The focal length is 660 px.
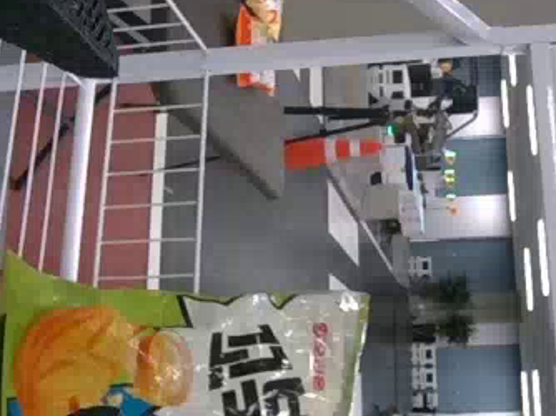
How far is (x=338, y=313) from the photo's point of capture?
417 millimetres

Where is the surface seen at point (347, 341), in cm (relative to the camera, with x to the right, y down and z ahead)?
(4.4, 8.5, 41.1)

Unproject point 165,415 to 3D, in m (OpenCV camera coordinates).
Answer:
(-0.063, 0.118, 0.380)

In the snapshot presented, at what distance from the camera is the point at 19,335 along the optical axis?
1.284ft

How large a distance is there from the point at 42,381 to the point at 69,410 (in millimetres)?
21

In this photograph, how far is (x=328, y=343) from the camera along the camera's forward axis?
16.09 inches

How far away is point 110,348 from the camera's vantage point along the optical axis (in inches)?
15.22

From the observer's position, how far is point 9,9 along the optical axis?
13.4 cm

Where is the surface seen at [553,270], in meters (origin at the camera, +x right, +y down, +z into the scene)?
(0.181, 0.041, 0.410)

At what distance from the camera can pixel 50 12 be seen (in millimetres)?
136

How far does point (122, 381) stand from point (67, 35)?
275 mm

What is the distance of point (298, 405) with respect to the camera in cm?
39.4

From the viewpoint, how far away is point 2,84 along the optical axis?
1.842 ft

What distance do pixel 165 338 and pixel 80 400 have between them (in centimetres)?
5.5

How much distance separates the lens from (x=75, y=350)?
1.264 ft
